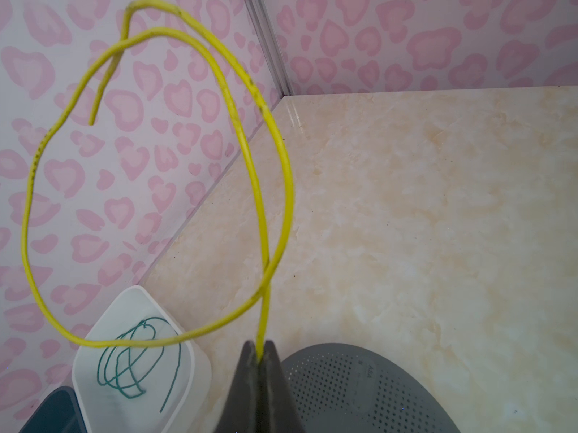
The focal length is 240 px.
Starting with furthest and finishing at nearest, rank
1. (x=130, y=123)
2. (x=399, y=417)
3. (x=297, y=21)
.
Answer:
(x=297, y=21) → (x=130, y=123) → (x=399, y=417)

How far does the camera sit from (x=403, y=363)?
300 mm

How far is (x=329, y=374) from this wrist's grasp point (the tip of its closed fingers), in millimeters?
197

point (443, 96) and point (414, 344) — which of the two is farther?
point (443, 96)

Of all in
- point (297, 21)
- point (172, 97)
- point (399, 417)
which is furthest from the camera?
point (297, 21)

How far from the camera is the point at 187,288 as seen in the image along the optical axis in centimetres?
45.7

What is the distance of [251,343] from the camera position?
9.1 cm

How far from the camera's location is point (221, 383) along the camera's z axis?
0.342 metres

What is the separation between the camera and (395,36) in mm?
546

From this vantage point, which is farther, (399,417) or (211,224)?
(211,224)

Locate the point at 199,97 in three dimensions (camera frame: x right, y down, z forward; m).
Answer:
(-0.215, -0.264, 0.555)

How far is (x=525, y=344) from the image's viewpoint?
283mm

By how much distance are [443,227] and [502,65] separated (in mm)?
355

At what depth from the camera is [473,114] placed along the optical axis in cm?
46.6

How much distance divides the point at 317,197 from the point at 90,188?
0.435 meters

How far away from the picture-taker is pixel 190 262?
491 mm

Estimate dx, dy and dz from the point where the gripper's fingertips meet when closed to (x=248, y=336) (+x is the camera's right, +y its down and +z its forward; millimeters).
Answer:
(-51, 123, 276)

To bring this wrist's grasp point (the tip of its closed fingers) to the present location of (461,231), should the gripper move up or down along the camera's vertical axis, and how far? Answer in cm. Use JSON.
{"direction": "up", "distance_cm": 3.2}

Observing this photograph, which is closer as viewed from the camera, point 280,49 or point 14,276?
point 14,276

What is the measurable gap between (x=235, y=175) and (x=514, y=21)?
1.860ft

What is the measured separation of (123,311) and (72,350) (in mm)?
172

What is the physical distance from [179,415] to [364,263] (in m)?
0.309

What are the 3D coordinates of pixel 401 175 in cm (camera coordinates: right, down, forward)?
(18.7, -6.5, 44.3)

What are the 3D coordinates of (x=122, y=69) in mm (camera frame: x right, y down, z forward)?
(-313, -260, 418)

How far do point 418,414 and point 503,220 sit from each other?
0.262 metres

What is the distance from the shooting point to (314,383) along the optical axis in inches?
9.98

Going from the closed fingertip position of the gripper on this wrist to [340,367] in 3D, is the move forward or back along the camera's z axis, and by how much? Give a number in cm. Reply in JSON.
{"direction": "forward", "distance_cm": 16.2}
